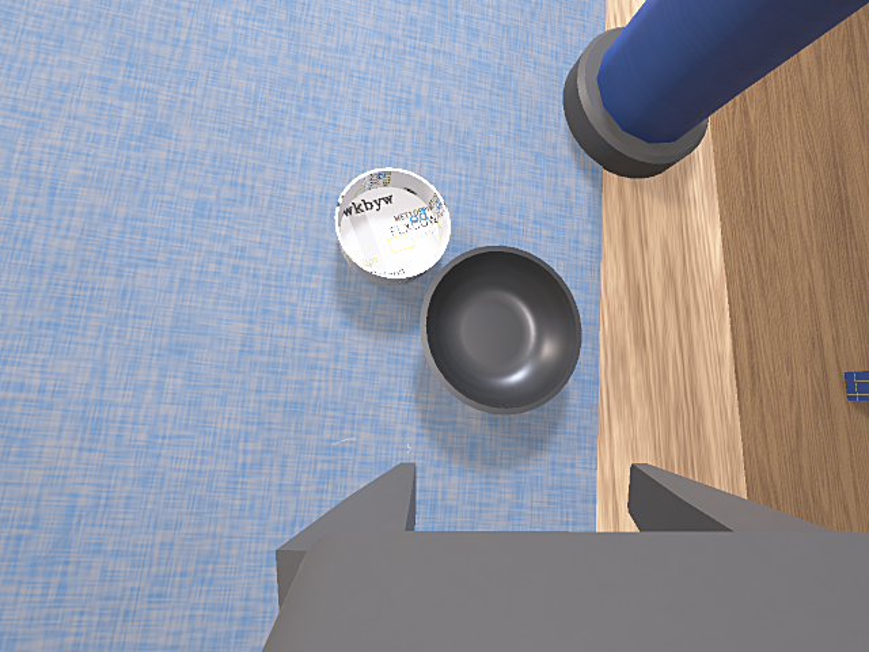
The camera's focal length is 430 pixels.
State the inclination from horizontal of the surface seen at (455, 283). 49°
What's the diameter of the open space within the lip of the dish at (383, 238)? 54 mm
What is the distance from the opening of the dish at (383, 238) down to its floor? 15 mm
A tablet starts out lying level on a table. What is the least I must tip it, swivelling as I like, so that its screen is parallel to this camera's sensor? 15°
